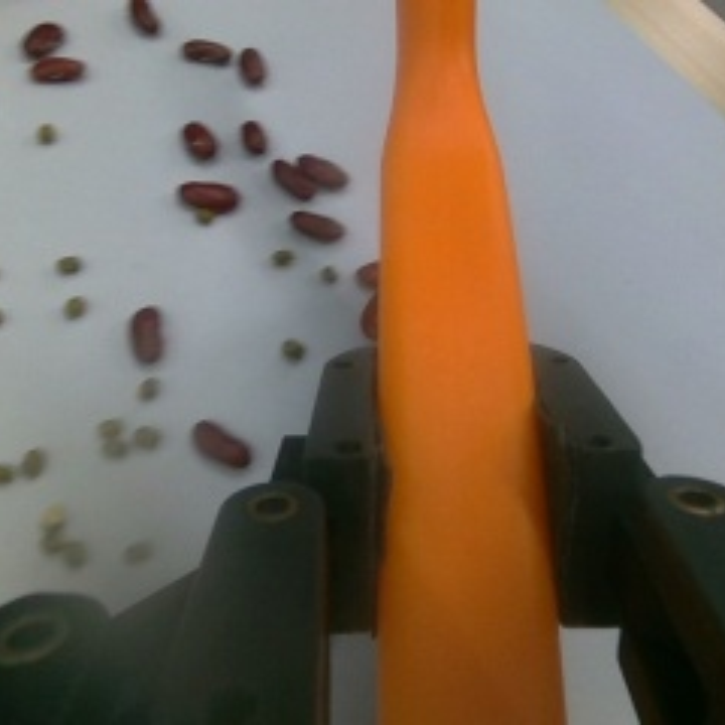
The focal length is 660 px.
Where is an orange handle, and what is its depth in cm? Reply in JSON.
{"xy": [466, 623], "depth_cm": 7.5}
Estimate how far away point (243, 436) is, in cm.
15.1
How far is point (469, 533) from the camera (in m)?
0.079
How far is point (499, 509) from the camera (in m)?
0.080
